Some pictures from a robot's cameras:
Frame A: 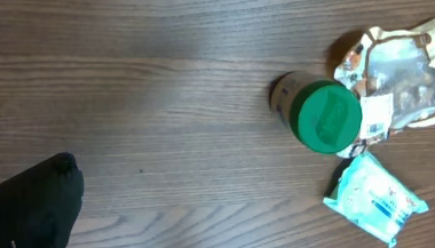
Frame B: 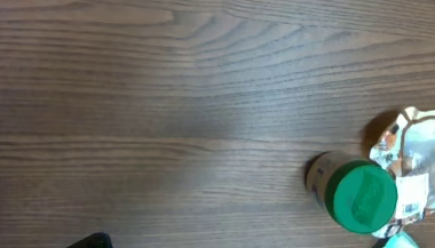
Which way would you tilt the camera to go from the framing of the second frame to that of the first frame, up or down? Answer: down
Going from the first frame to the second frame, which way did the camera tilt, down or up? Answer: up
